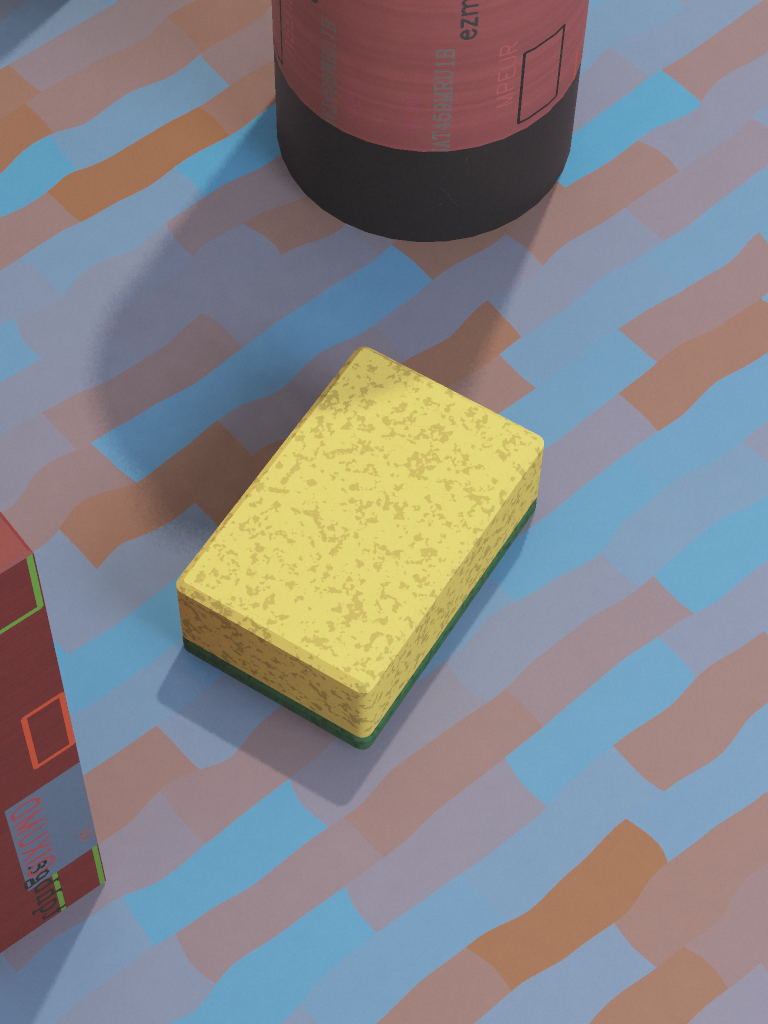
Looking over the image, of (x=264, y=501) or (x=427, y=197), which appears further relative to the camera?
(x=427, y=197)

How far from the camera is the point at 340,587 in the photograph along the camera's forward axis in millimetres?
585

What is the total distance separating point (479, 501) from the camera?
0.599 metres

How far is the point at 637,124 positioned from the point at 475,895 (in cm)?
25.1

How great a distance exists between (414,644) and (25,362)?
5.85 inches

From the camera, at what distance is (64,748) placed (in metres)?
0.513

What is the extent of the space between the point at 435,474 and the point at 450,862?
0.097 metres

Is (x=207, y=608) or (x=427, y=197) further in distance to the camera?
(x=427, y=197)

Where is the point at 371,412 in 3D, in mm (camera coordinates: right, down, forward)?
(-3, -26, 613)

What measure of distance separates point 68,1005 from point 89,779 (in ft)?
0.193

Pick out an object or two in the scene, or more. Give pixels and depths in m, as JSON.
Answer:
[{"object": "sponge", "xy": [360, 546], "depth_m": 0.592}]

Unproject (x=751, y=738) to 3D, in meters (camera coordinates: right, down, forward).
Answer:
(0.093, 0.057, 0.603)

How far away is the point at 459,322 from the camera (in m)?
0.670

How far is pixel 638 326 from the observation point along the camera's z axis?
670 millimetres

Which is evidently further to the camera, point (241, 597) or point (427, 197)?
point (427, 197)

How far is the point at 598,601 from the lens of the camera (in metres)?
0.624

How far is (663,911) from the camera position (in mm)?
579

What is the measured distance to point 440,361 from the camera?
663 mm
